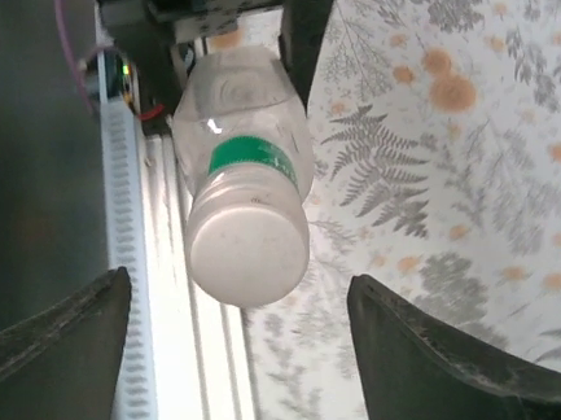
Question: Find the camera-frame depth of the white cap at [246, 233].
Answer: 0.16 m

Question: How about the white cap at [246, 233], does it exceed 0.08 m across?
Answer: no

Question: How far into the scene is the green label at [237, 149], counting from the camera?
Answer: 0.19 m

